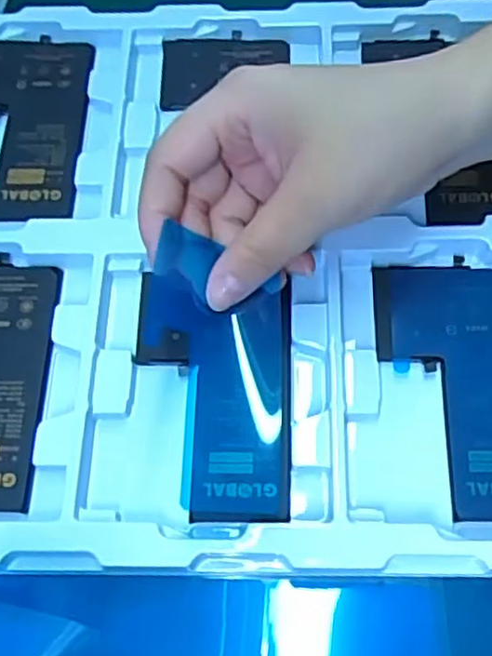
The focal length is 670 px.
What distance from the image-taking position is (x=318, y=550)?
24.0 cm

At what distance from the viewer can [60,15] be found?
361 mm

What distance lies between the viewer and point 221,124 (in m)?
0.247

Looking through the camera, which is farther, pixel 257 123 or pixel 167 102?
pixel 167 102

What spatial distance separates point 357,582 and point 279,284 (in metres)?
0.119

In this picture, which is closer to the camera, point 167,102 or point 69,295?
point 69,295

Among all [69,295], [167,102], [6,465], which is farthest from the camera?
[167,102]

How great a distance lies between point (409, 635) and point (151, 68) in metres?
0.293

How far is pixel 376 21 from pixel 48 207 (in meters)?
0.190

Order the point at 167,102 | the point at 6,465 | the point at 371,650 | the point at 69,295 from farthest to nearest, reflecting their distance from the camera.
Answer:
the point at 167,102 → the point at 69,295 → the point at 6,465 → the point at 371,650

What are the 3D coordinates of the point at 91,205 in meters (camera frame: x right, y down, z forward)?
(-0.071, -0.057, 0.318)

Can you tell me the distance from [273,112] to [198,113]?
0.027 m

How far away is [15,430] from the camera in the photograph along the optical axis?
0.275 meters

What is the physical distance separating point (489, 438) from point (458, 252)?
8.6cm

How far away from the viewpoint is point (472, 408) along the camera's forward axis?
0.874 ft

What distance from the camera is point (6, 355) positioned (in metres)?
0.289

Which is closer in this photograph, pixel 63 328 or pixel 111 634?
pixel 111 634

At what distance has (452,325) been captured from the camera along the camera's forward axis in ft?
0.926

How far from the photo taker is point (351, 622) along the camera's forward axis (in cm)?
24.0

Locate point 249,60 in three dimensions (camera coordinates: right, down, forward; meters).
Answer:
(0.002, -0.138, 0.355)

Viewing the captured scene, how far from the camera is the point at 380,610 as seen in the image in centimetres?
24.0

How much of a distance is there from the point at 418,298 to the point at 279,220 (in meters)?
0.081

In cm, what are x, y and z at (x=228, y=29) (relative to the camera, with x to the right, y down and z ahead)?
(-0.9, -15.6, 36.0)
